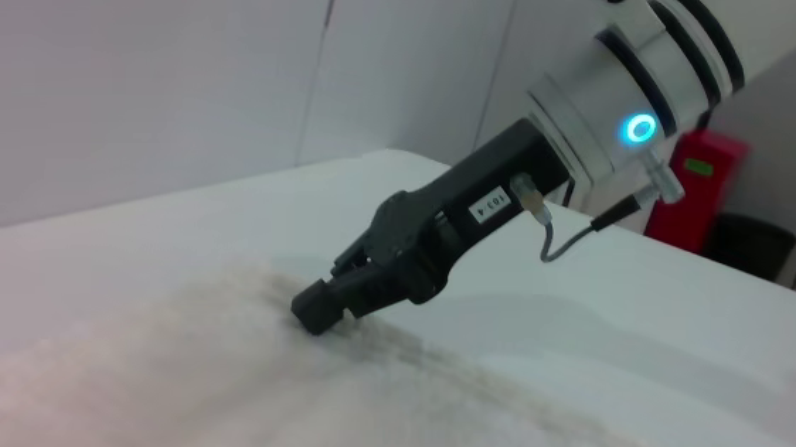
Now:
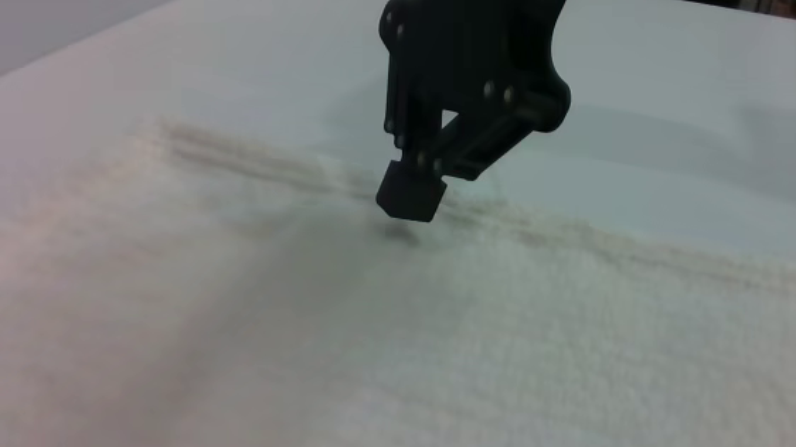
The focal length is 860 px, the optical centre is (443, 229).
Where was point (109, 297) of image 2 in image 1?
[188, 395]
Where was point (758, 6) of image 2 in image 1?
[793, 286]
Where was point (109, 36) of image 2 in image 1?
[218, 190]
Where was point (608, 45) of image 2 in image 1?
[642, 284]
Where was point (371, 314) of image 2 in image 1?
out of view
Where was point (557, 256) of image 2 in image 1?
[570, 446]
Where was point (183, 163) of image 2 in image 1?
[264, 302]
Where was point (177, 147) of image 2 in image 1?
[261, 289]
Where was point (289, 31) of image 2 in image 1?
[367, 216]
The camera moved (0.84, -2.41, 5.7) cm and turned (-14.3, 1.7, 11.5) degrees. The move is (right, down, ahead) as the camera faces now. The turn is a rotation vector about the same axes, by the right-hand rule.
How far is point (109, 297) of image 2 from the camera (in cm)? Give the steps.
Match in image 1: (188, 395)
Lens distortion: small
With the camera's turn undone = (188, 395) rotated by (14.3, -1.7, -11.5) degrees = (183, 229)
Disparity in x = 183 - 109 = 74 px
Pixels from centre = 183 - 443 = -260 px
Depth = (focal length * move right - pixels from centre * move ahead) / disparity = (860 * 0.84 - (-260) * 5.7) / 74 = (722.4 - (-1482)) / 74 = 2204.4 / 74 = 29.8 cm
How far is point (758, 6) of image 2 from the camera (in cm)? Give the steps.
Match in image 1: (793, 286)
Lens distortion: small
With the camera's turn undone = (793, 286) rotated by (14.3, -1.7, -11.5) degrees = (755, 1)
Disparity in y = 1 - 6 = -5 px, too small to triangulate
Estimated depth ≈ 309.8 cm
